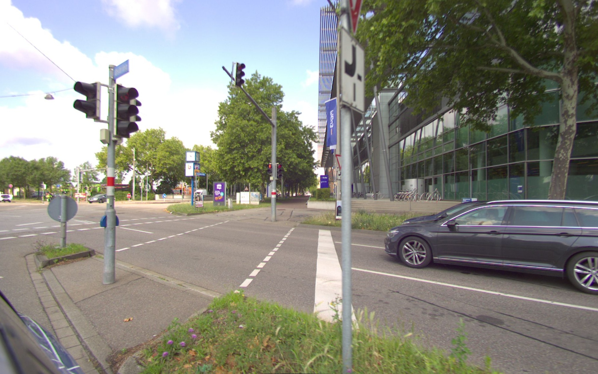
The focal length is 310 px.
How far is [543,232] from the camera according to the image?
5253mm

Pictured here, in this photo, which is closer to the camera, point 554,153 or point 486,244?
point 486,244

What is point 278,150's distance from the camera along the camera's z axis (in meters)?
37.2

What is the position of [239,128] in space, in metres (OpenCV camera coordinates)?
(-6.73, -6.79, 38.07)

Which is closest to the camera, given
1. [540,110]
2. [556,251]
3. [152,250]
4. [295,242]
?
[556,251]

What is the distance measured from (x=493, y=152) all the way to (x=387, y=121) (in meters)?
29.7

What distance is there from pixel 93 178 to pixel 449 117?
6609cm

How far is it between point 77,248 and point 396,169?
49057 mm

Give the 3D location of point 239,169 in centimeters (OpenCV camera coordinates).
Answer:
(-683, -198, 3873)

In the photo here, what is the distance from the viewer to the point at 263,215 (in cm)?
2210

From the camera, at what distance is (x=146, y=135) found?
73.9 meters

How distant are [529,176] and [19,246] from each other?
45.2 meters

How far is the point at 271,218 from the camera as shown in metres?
20.0

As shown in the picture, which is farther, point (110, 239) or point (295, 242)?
point (110, 239)

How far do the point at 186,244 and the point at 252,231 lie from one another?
4134mm

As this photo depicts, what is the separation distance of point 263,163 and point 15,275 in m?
32.4

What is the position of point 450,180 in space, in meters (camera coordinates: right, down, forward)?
(16.00, -0.54, 31.85)

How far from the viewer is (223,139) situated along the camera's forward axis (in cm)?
4266

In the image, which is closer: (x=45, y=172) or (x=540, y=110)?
(x=540, y=110)

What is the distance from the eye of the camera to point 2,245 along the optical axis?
943 cm

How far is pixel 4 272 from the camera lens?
6.23m

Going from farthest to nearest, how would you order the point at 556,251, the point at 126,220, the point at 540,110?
1. the point at 126,220
2. the point at 540,110
3. the point at 556,251

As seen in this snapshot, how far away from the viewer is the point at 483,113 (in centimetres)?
1354
